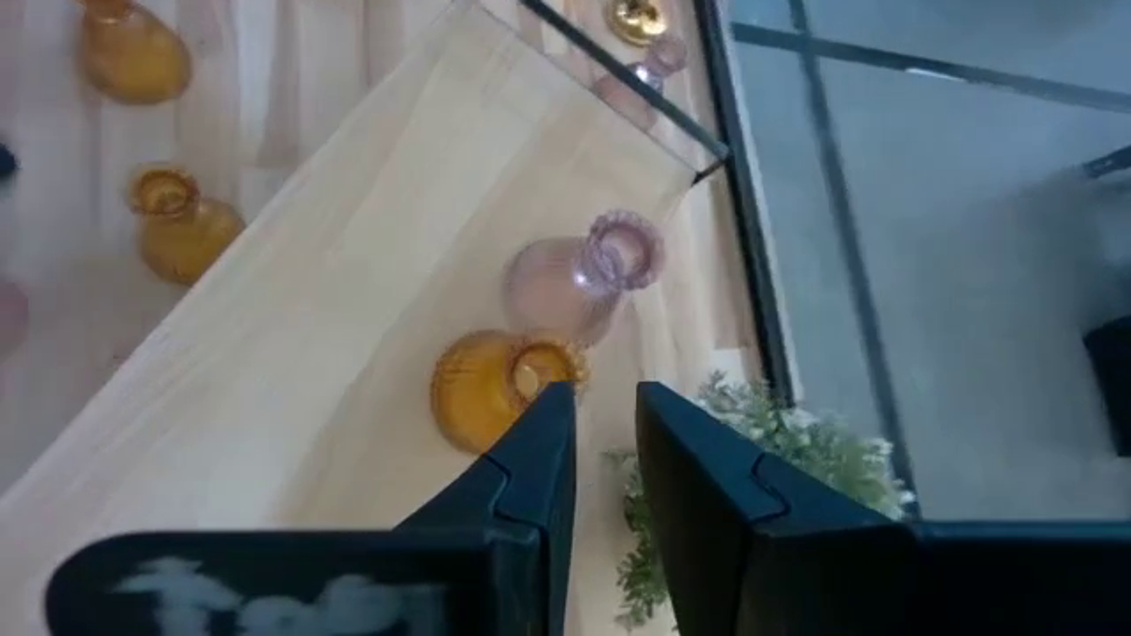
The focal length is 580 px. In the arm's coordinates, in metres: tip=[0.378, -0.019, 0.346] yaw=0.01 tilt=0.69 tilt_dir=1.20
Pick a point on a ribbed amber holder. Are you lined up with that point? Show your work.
Ribbed amber holder: pixel (472, 400)
Spot straight below the gripper: (465, 457)
Gap right in the picture ≈ -0.002 m
Gap up in the picture ≈ 0.027 m
Picture right, in the arm's axes = (cos(yaw), sin(yaw)) = (cos(0.01), sin(0.01)) = (1.000, 0.010)
Picture up, in the arm's axes = (-sin(yaw), cos(yaw)) = (-0.010, 1.000)
Move = gap right × picture right + gap up × picture up = -0.002 × (1.000, 0.010) + 0.027 × (-0.010, 1.000) = (-0.002, 0.027) m
Goal = tip + move = (0.378, -0.019) + (-0.002, 0.027) = (0.376, 0.008) m
Length of the move = √((-0.002)² + 0.027²) = 0.027 m
Lined up (within 0.02 m)? 0.027 ≥ 0.02, so no
